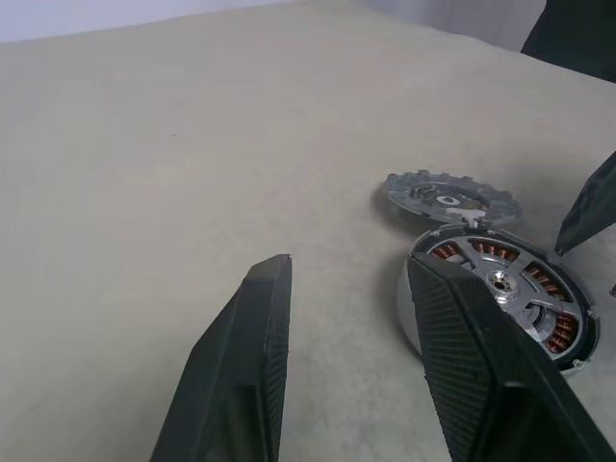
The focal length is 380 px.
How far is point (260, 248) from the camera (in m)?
0.22
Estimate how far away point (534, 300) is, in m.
0.17
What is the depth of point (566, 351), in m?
0.15
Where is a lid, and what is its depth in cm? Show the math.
Position in the image: (446, 197)
Edge pixels: (385, 187), (521, 210)
Size in pixels = √((521 − 385)² + (210 − 187)²) = 138 px
Physical size ≈ 8.3 cm
Depth = focal length × physical size / size in pixels = 380 × 8.3 / 138 = 22.9 cm
